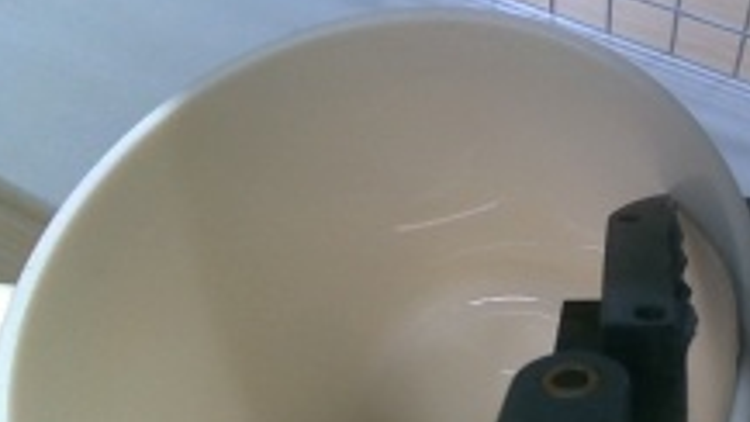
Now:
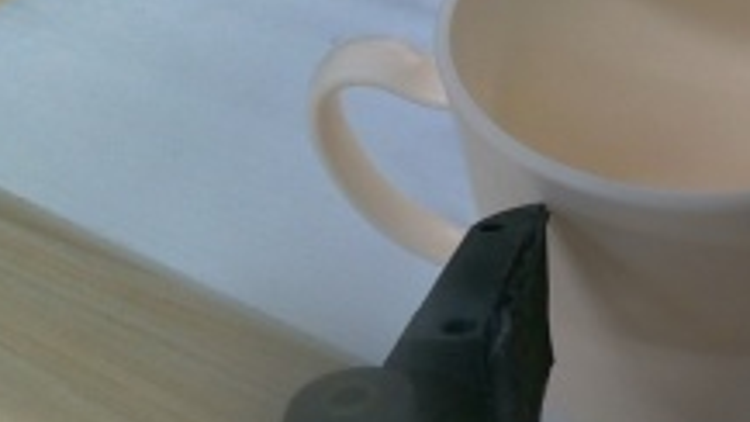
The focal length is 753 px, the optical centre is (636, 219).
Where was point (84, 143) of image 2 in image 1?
[41, 115]
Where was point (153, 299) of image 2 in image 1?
hidden
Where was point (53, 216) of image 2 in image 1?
[6, 184]
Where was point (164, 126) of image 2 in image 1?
[122, 104]
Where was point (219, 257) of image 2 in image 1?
hidden
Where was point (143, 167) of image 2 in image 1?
[99, 142]
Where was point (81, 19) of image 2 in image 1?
out of view
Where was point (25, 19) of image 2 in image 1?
out of view
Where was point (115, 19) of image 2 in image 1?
out of view
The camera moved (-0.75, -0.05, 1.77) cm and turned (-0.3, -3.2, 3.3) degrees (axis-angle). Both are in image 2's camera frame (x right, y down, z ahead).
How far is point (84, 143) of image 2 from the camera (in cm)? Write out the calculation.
Same point in image 1: (41, 115)
Lens distortion: small
With the camera's turn undone = (41, 115) rotated by (0.3, 3.2, -3.3) degrees = (101, 147)
Disparity in x = 101 - 84 = 17 px
Pixels from centre = 101 - 636 = -535 px
Depth = (focal length * move right - pixels from centre * move ahead) / disparity = (753 * (-0.75) - (-535) * 1.77) / 17 = (-564.75 - (-946.95)) / 17 = 382.2 / 17 = 22.5 cm
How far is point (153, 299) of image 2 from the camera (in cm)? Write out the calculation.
Same point in image 1: hidden, so can't triangulate
Estimated depth ≈ 21.4 cm
